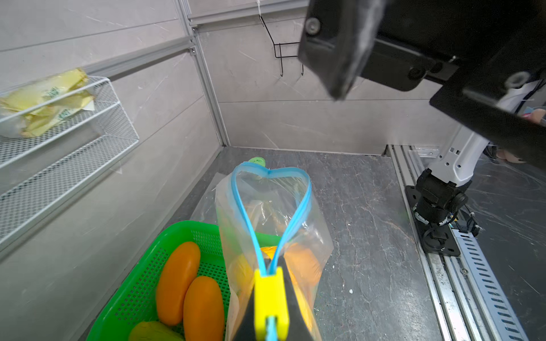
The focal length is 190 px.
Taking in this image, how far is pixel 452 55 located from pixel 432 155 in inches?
30.79

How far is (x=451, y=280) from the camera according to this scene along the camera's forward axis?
1.319 ft

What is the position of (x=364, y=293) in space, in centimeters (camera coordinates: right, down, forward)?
(19.6, 26.0, 40.5)

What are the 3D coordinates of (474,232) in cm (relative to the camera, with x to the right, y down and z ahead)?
(48.9, 15.8, 46.2)

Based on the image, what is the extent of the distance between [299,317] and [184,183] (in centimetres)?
76.7

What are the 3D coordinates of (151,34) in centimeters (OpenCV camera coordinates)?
(-36.7, -36.2, 57.4)

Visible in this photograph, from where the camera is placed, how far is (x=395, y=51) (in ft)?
0.325

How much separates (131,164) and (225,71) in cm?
47.2

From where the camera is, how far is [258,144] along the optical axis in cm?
95.5

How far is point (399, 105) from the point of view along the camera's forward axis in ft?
2.246

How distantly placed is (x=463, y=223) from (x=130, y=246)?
0.897 metres

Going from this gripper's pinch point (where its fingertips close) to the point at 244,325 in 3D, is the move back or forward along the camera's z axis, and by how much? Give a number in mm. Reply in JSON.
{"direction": "back", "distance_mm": 36}

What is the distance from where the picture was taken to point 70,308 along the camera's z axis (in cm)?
42.6

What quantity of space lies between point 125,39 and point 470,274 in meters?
0.970

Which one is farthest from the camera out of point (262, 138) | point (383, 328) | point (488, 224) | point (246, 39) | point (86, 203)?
point (262, 138)

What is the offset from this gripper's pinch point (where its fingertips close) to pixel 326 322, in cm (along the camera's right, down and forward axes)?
(10.7, 24.6, 28.2)

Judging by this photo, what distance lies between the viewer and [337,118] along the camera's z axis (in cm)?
77.0

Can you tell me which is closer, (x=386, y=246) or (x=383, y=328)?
(x=383, y=328)

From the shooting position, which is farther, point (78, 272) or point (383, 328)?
point (78, 272)

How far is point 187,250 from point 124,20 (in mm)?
578

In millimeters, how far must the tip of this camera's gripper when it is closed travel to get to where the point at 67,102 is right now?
431

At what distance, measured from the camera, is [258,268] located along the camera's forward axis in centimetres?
8.3

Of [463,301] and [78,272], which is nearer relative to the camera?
[463,301]

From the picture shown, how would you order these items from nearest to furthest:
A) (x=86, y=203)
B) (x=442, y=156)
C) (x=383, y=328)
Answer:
(x=383, y=328), (x=442, y=156), (x=86, y=203)

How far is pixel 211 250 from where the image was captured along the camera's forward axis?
48.8cm

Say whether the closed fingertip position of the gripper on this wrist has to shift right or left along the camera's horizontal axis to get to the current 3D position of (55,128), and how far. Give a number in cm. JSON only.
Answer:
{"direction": "left", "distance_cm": 35.3}

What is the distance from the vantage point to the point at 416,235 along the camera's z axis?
0.484m
